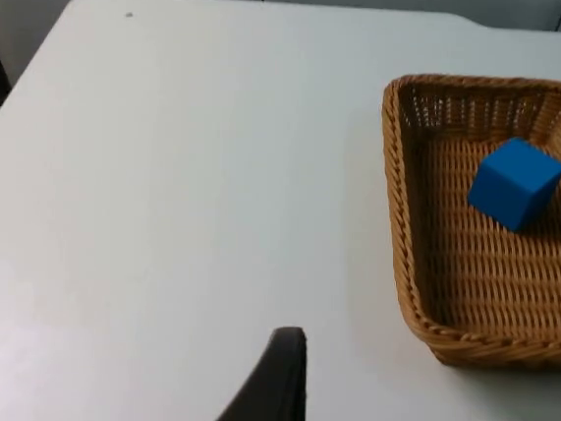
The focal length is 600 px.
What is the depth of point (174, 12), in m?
0.772
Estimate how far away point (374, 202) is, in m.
0.556
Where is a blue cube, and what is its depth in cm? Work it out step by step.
Position in the image: (516, 180)
Edge pixels: (493, 217), (535, 148)
Size in pixels = √((535 − 493)² + (217 − 148)²) = 81 px
Real size ≈ 6.8 cm
Distance = focal length × real size ÷ size in pixels = 600 × 6.8 ÷ 81 = 50.4 cm
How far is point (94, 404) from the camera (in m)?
0.415
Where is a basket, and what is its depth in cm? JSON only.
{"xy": [494, 297], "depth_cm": 47.7}
